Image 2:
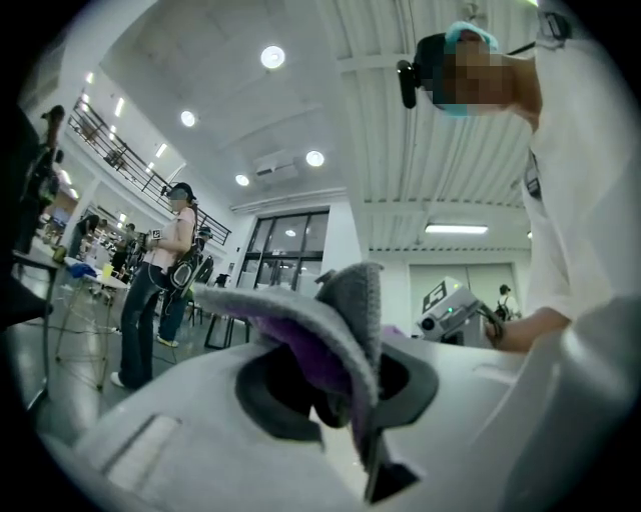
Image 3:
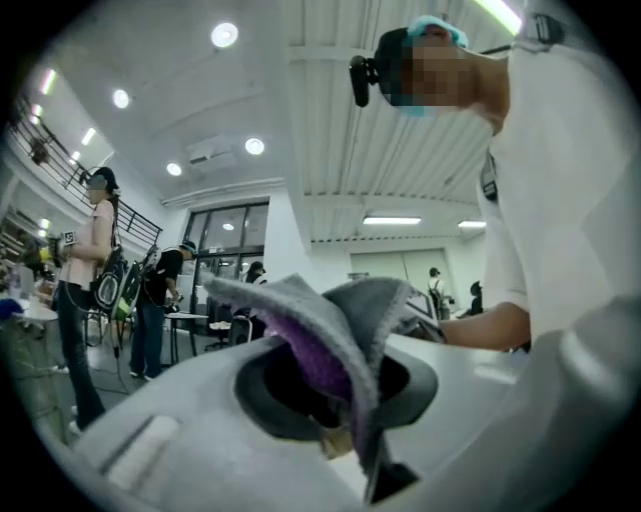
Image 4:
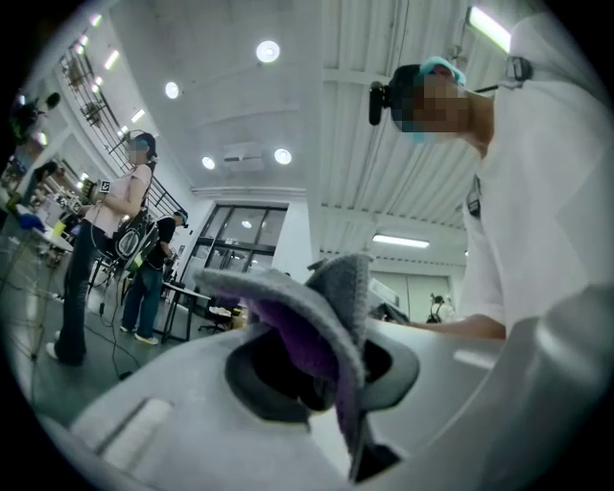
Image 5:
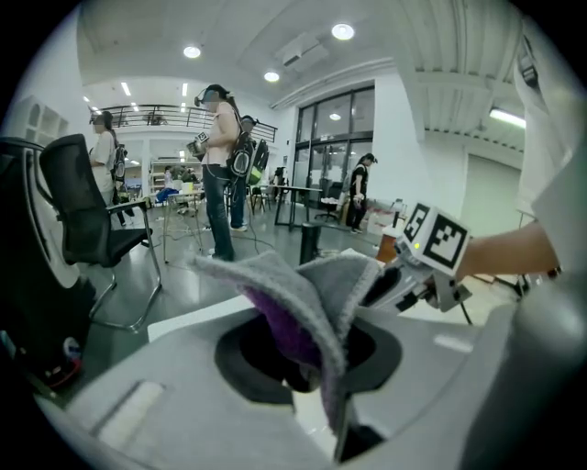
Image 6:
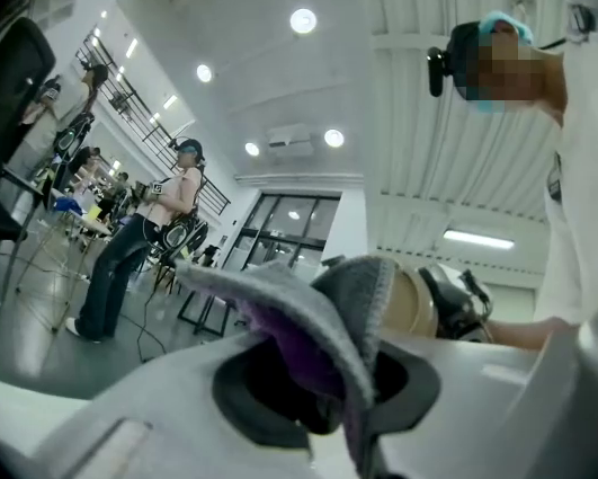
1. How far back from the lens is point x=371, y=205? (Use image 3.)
2.57 metres
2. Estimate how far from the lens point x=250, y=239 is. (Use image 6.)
6.10 metres
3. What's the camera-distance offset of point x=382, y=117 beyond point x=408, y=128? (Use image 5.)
0.38 metres
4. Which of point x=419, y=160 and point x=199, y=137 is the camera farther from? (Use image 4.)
point x=199, y=137
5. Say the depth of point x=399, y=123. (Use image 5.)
2.62 metres
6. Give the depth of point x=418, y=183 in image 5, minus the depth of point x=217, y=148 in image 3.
-0.82 metres
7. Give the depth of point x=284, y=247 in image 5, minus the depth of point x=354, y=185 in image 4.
-0.43 metres
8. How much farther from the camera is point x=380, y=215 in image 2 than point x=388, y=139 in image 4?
1.18 metres
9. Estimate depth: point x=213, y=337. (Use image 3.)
3.23 metres
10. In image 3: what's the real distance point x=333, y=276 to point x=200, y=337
4.10 metres
